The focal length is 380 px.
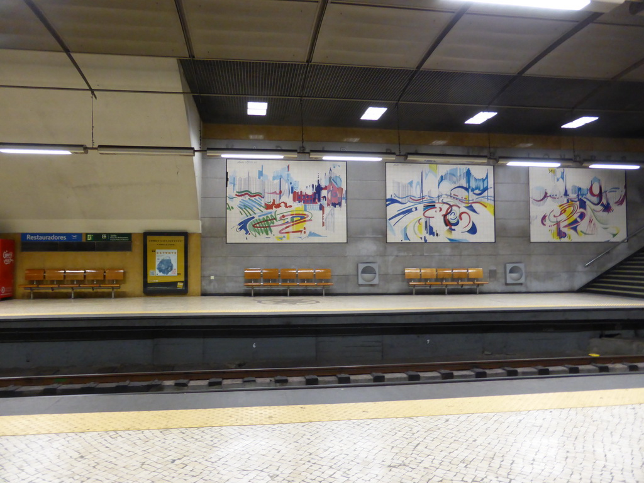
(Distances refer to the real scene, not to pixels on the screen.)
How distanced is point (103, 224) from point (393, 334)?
24.7 ft

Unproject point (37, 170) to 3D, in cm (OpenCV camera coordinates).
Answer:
(-643, -161, 850)

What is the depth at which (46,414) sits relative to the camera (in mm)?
3139

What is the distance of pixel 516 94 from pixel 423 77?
242 cm

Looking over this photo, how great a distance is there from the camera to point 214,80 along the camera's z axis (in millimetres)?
7410

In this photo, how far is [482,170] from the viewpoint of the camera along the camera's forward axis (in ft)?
35.3

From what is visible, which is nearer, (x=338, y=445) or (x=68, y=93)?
(x=338, y=445)

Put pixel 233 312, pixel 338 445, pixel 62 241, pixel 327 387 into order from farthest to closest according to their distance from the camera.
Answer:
pixel 62 241 > pixel 233 312 > pixel 327 387 > pixel 338 445

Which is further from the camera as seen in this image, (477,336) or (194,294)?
(194,294)

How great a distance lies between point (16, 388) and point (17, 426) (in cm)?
268

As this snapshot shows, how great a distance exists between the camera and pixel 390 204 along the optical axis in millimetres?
10391

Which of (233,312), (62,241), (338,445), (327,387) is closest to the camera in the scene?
(338,445)

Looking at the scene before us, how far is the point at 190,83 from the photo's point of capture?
762 cm

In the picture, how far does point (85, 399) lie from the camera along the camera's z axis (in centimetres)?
350

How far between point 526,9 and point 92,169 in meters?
8.89

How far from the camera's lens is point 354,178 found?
1030cm

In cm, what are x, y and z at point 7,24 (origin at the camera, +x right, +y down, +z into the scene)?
(-466, -321, 558)

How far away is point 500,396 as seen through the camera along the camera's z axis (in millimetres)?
3625

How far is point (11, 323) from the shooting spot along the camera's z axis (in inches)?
249

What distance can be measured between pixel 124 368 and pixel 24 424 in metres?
3.86

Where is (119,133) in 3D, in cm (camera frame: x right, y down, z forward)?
(-438, -234, 814)

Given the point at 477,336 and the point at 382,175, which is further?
the point at 382,175

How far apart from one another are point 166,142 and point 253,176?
235cm
